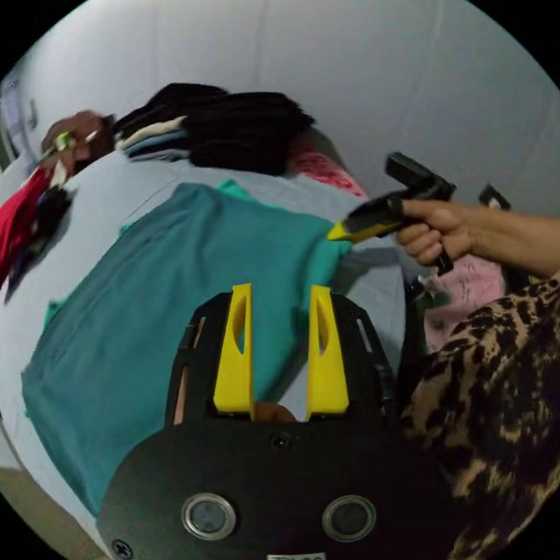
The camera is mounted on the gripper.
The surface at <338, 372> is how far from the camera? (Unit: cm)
Its depth is about 6.9 centimeters.
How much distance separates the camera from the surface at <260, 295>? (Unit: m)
Estimated at 0.250 meters.
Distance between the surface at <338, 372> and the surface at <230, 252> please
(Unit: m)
Around 0.268 meters, point to point.
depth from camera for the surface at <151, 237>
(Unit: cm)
The camera is 32.8 centimeters from the surface at <151, 237>.
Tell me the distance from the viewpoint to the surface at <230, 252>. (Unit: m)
I'd say 0.304 meters.
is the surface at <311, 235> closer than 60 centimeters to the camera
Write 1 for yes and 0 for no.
1
